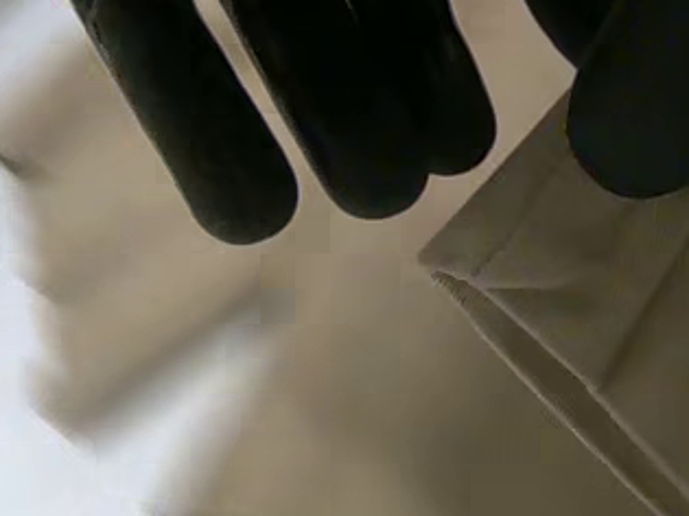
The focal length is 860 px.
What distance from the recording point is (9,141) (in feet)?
1.808

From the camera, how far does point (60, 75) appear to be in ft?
1.873

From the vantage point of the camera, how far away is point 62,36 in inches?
24.87

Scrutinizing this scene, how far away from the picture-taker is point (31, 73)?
0.609 meters
